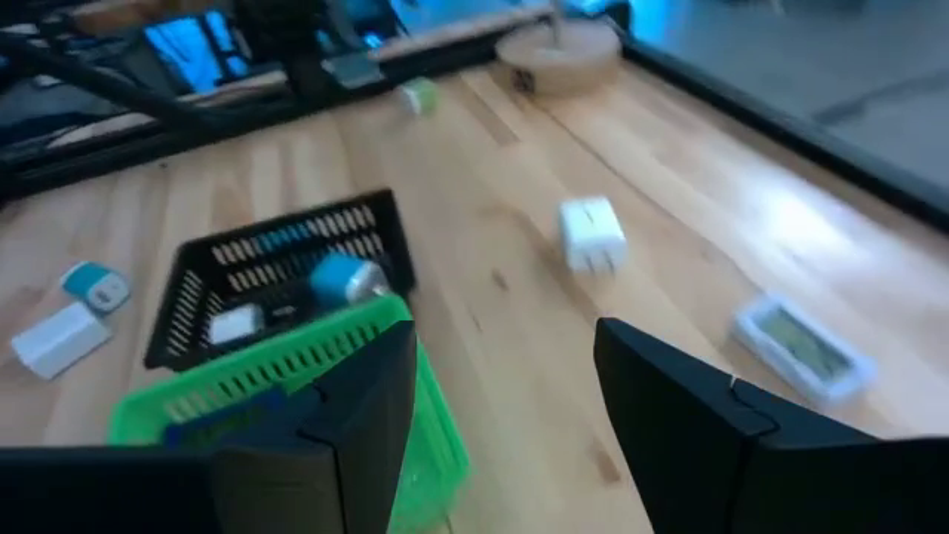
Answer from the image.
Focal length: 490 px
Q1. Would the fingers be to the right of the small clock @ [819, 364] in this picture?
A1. No

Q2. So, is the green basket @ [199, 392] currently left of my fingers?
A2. Yes

